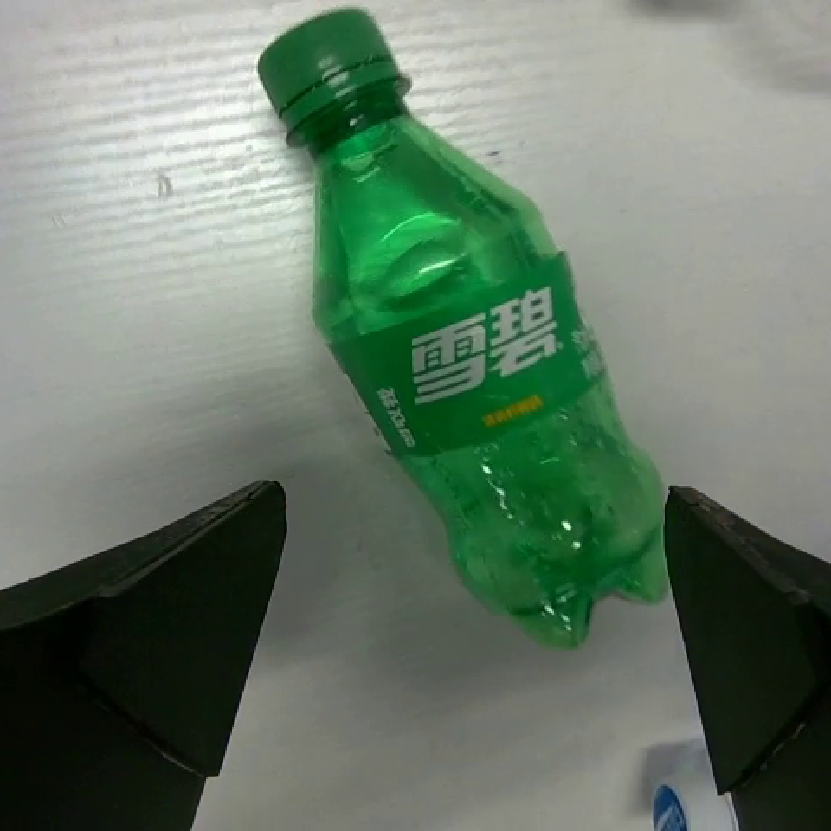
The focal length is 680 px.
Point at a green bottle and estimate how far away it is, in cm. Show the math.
Pixel: (445, 312)
Edges: (354, 384), (564, 263)
Size in pixels = √((564 - 354)² + (384 - 263)²) = 242 px
Real size ≈ 5.6 cm
Depth = focal length · real size / size in pixels = 680 · 5.6 / 242 = 15.7 cm
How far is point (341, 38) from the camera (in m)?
0.149
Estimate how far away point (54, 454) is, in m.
0.185
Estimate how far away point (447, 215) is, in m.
0.149
